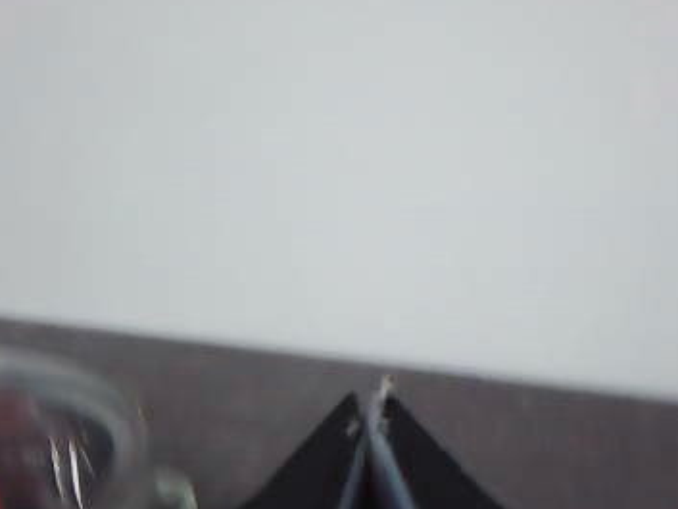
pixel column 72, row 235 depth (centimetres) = 92.8
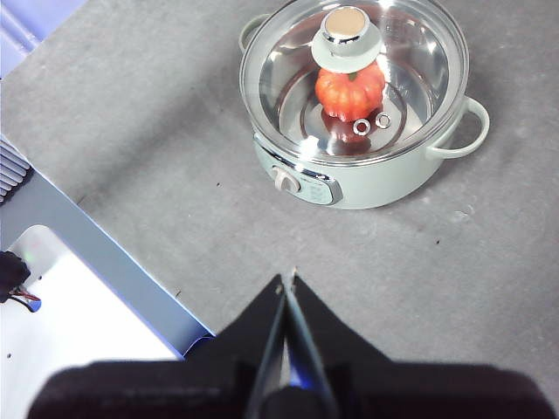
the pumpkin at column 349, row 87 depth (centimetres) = 44.4
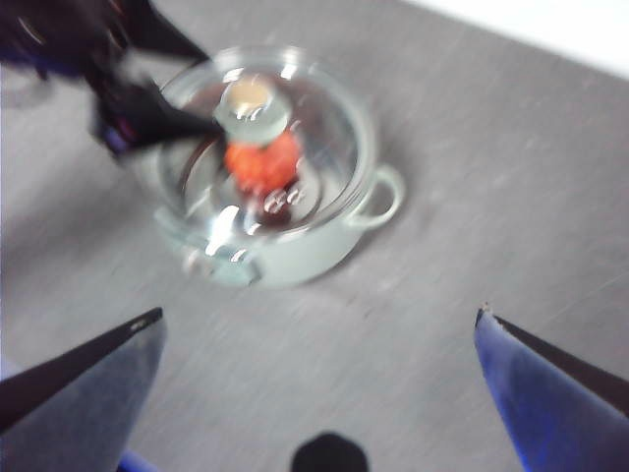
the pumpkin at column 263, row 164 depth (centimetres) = 45.9
